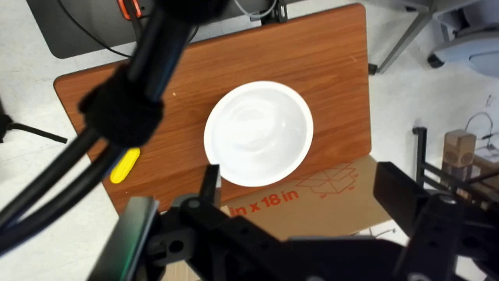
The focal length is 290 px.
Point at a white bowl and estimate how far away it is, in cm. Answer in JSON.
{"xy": [259, 129], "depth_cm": 58.4}
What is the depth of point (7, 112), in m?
1.066
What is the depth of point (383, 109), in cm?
147.4
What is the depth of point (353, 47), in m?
0.578
